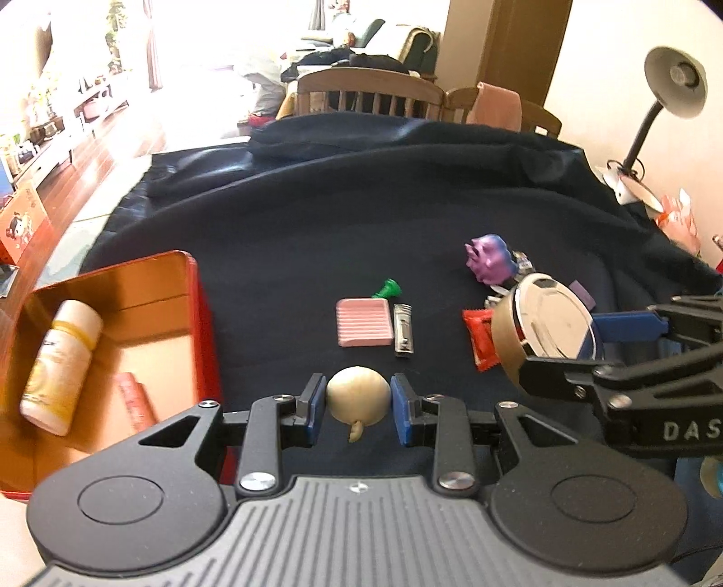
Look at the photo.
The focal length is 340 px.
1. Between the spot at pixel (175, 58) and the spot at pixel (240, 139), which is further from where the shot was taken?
That would be the spot at pixel (175, 58).
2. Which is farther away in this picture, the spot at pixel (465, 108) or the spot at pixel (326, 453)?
The spot at pixel (465, 108).
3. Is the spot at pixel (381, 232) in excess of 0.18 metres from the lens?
yes
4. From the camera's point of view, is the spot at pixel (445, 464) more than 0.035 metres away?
yes
